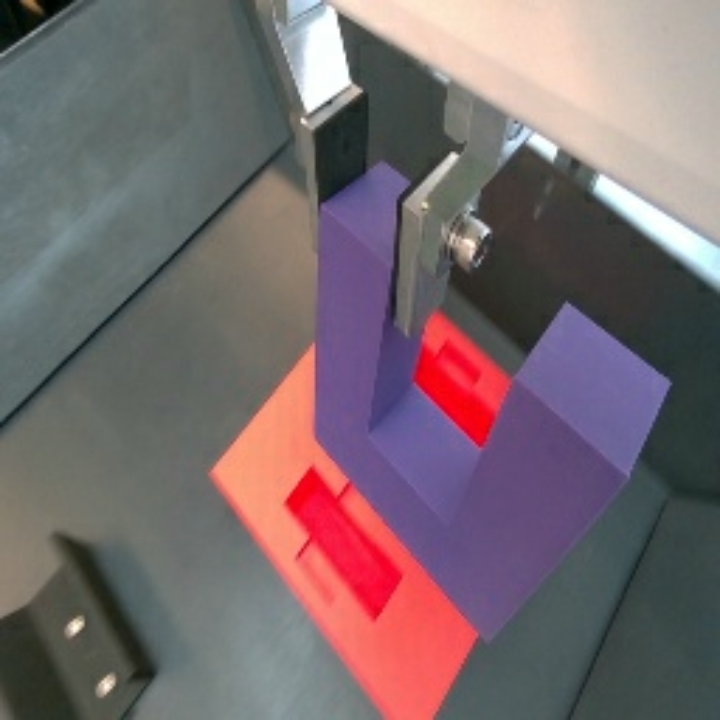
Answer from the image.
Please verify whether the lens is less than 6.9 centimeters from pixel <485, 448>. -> nope
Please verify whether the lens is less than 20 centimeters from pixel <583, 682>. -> nope
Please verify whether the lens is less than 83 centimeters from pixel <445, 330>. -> yep
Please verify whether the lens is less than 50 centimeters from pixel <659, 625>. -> yep
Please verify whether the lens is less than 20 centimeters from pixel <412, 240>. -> yep
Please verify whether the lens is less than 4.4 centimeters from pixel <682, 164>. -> nope
